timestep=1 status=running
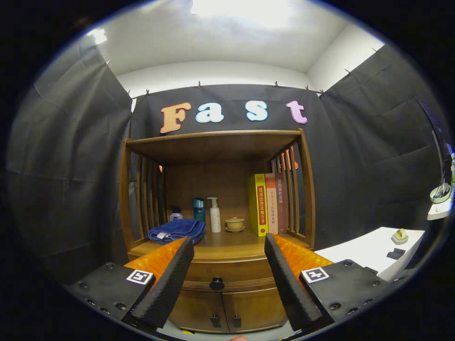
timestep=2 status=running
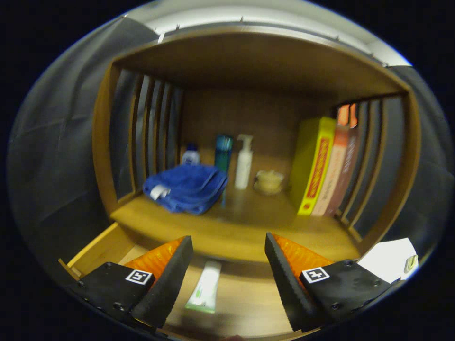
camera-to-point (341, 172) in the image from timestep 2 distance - 319 mm
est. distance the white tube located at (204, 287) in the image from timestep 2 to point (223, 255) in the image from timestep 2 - 99 mm
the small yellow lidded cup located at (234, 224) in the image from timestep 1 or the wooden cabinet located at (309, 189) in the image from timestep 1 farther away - the small yellow lidded cup
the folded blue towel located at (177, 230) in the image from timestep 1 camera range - 506 mm
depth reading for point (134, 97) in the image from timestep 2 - 285 mm
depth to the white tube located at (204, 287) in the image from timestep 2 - 213 mm
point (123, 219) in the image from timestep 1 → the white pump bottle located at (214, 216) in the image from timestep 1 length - 416 mm
